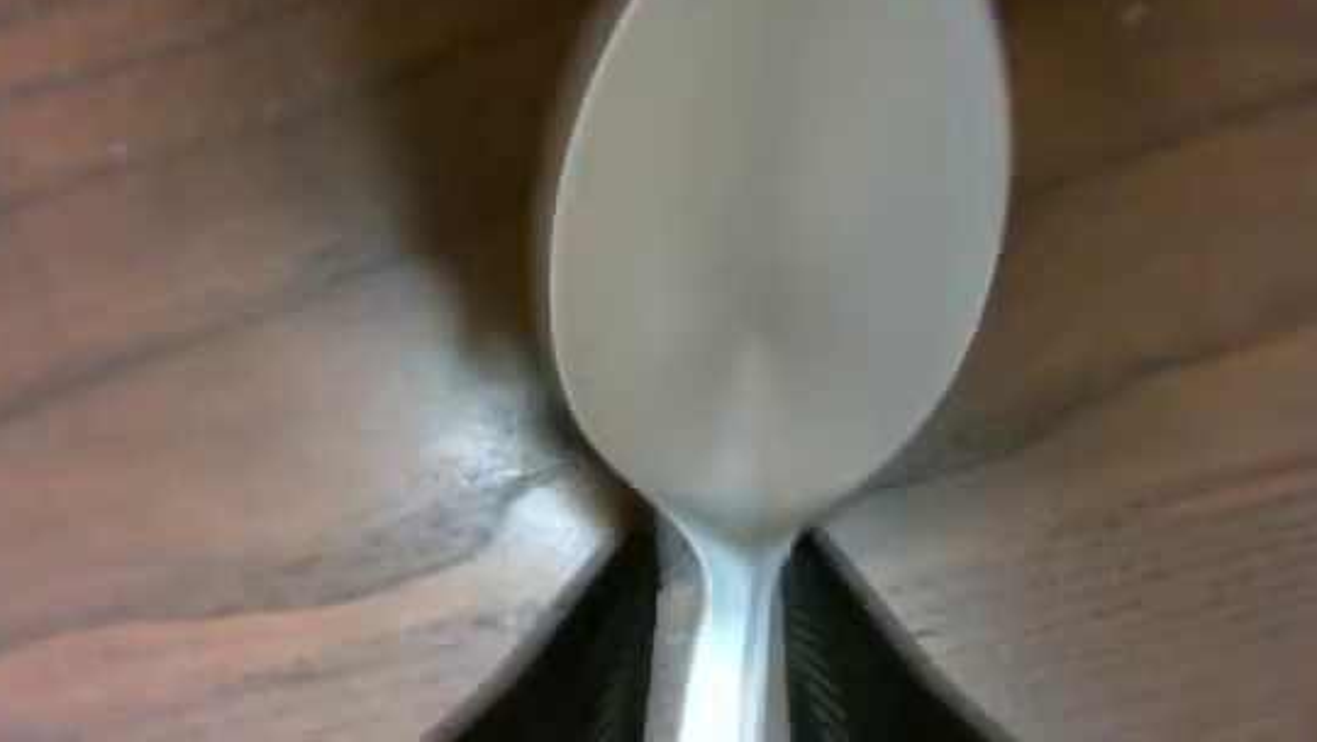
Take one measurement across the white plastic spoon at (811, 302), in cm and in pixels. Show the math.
Real span ≈ 4.4 cm
Endpoints: (537, 302), (984, 302)
Apparent span = 984 - 537 = 447 px
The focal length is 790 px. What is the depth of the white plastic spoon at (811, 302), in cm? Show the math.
Depth = focal length * real span / apparent span = 790 * 4.4 / 447 = 7.8 cm
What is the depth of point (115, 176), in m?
0.07
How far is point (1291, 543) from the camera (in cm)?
9.7
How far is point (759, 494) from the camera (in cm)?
8.8
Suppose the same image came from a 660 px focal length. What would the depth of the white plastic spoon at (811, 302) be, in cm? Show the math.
Depth = focal length * real span / apparent span = 660 * 4.4 / 447 = 6.5 cm
